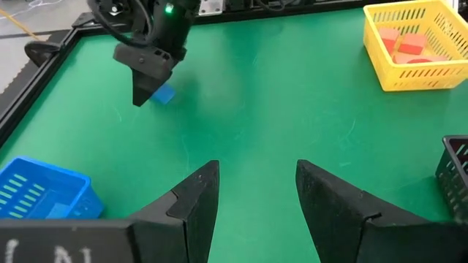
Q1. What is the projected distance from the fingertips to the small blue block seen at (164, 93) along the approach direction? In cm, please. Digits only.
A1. 28

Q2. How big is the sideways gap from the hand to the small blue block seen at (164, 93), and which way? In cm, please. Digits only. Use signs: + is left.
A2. 13

